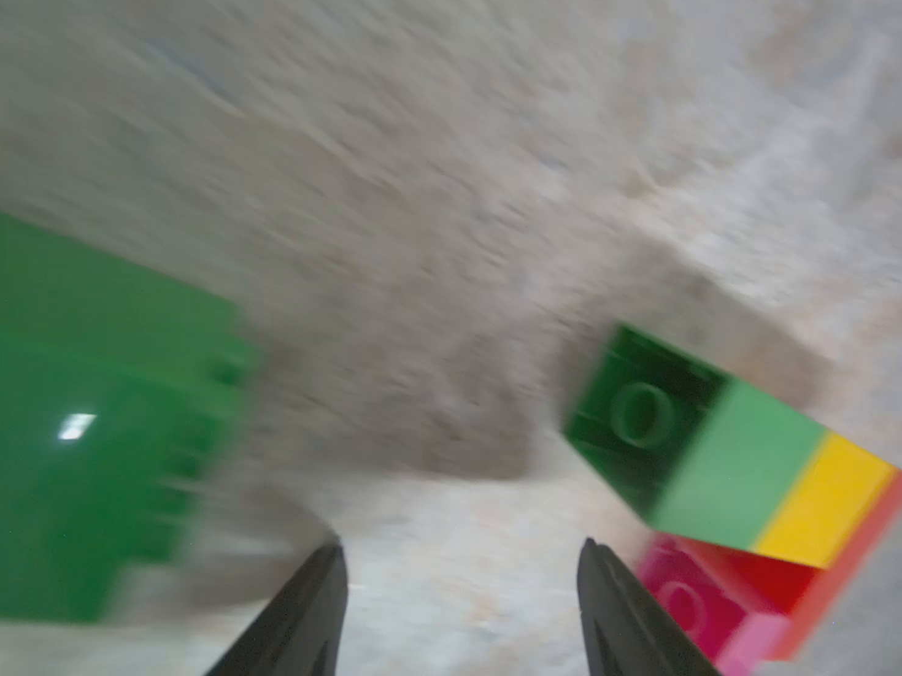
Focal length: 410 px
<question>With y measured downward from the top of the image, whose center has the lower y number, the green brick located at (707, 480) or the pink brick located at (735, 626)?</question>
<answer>the green brick</answer>
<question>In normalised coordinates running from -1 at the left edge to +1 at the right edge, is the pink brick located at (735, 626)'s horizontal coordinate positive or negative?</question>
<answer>positive</answer>
